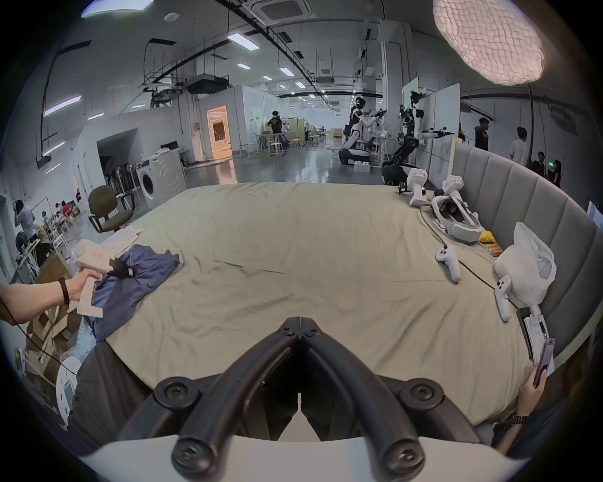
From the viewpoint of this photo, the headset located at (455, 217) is 61 centimeters away.
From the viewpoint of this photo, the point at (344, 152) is 354 centimeters away.
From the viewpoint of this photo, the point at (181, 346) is 26 centimeters away.
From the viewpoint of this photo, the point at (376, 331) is 29 centimeters away.
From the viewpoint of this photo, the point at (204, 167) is 522 centimeters away.
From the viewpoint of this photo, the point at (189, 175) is 445 centimeters away.
